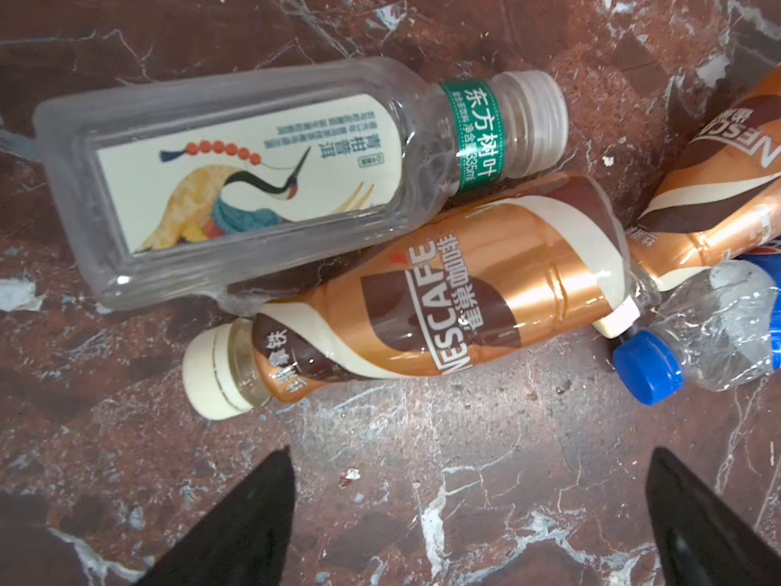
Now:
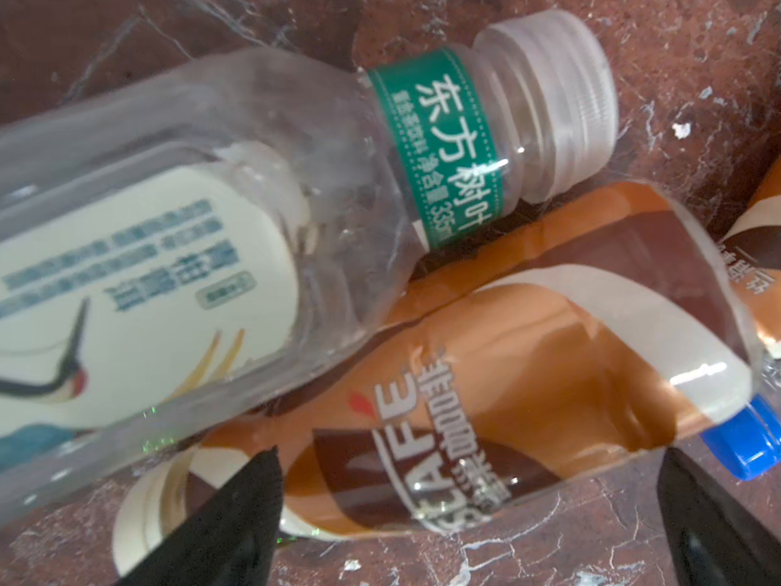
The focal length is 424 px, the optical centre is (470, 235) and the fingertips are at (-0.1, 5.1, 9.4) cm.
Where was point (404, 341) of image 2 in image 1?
[428, 229]
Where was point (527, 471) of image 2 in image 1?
[496, 303]
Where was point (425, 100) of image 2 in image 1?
[468, 97]
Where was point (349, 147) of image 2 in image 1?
[433, 109]
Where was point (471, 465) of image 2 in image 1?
[463, 292]
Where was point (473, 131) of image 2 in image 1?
[493, 116]
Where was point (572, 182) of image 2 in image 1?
[539, 168]
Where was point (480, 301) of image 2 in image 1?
[481, 211]
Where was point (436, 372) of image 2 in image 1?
[449, 240]
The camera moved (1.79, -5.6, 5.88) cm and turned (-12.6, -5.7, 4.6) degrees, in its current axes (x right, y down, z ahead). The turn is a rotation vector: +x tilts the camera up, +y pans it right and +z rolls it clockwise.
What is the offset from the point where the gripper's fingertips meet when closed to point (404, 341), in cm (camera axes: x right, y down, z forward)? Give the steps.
In image 1: (428, 229)
Lens distortion: small
Corrected for the turn = (428, 229) rotated by (12.6, 5.7, -4.6) degrees = (466, 136)
Parallax in y = 136 − 341 = -205 px
Pixels from centre = 136 − 235 = -99 px
Depth = (focal length × move down − pixels from centre × move ahead) / parallax = (424 × (-5.6) − (-99) × 5.88) / (-205) = (-2374.4 − (-582.12)) / (-205) = -1792.28 / (-205) = 8.7 cm
Right of the camera = (x − centre x) × depth / focal length = (404 − 470) × 8.7 / 424 = -1.4 cm
Down from the camera = (y − centre y) × depth / focal length = (341 − 235) × 8.7 / 424 = 2.2 cm
From the fingertips = (right, down, depth) − fingertips = (-1.4, 2.2, 8.7) − (-0.1, 5.1, 9.4) = (-1.3, -2.9, -0.7) cm
Would closing now pinch that exact spot? no
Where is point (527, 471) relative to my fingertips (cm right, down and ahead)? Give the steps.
In image 1: (496, 303)
Lens distortion: small
Corrected for the turn = (496, 303) rotated by (12.6, 5.7, -4.6) degrees = (540, 205)
Parallax in y = 205 − 471 = -266 px
Pixels from centre = 205 − 235 = -30 px
Depth = (focal length × move down − pixels from centre × move ahead) / parallax = (424 × (-5.6) − (-30) × 5.88) / (-266) = (-2374.4 − (-176.4)) / (-266) = -2198 / (-266) = 8.3 cm
Right of the camera ≈ 1.1 cm
Down from the camera ≈ 4.3 cm
From the fingertips = (right, down, depth) − fingertips = (1.1, 4.3, 8.3) − (-0.1, 5.1, 9.4) = (1.2, -0.8, -1.1) cm
Would closing now pinch that exact spot? maybe
